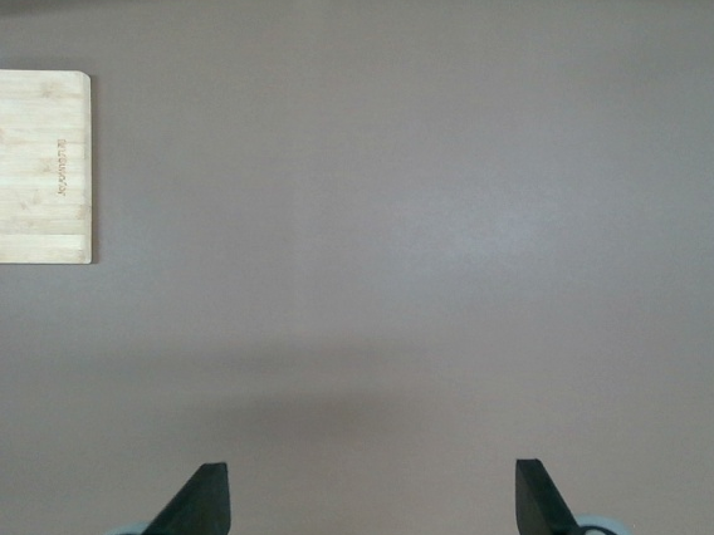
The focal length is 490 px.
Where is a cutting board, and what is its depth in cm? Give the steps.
Pixel: (45, 114)
Opposite edges: (45, 72), (45, 263)
Size in pixels = 263 − 72 = 191 px
Physical size ≈ 23.9 cm
Distance from the camera = focal length × physical size ÷ size in pixels = 490 × 23.9 ÷ 191 = 61.3 cm
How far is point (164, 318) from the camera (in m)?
0.626
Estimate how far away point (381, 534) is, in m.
0.633
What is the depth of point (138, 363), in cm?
62.8
